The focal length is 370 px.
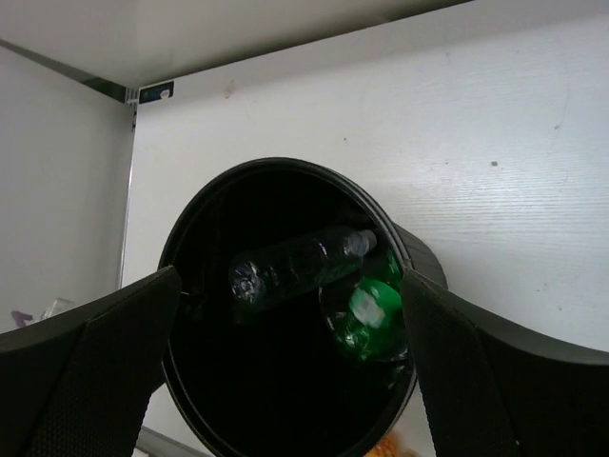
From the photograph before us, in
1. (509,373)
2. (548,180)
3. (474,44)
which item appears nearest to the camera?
(509,373)

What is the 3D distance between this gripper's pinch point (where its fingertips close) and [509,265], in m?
0.38

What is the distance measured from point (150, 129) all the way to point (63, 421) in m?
0.81

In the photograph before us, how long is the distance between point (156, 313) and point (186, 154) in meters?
0.65

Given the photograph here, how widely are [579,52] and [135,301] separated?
0.52 m

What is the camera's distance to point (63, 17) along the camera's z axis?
580mm

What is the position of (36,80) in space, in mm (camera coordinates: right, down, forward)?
(-513, -294, 704)

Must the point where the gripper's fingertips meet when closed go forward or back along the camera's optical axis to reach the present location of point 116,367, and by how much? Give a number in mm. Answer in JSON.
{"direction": "back", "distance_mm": 48}

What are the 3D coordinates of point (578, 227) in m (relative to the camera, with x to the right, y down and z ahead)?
(0.298, -0.008, 0.402)

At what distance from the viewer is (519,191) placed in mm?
434

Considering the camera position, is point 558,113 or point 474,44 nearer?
point 558,113

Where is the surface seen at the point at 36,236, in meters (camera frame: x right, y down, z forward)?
(-0.526, 0.005, 0.722)

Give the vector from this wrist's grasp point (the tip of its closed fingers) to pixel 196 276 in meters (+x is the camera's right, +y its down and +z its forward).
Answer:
(-0.099, 0.024, 0.211)

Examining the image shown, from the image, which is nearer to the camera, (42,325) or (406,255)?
(42,325)

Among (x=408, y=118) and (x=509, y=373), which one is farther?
(x=408, y=118)

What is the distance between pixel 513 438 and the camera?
0.234ft

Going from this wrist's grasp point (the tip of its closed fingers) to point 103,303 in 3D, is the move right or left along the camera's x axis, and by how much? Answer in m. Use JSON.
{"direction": "left", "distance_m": 0.050}

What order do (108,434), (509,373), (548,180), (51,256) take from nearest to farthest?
(509,373) < (108,434) < (548,180) < (51,256)

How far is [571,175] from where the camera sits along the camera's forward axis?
409mm

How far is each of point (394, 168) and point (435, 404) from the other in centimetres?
43.4

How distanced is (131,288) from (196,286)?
0.25 meters

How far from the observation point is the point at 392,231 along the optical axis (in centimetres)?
23.2

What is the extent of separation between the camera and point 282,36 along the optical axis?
60.8 cm

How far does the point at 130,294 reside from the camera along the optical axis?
0.11 meters

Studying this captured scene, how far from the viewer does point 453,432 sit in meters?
0.10

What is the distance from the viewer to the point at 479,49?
18.40 inches

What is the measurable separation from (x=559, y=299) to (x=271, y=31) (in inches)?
21.72
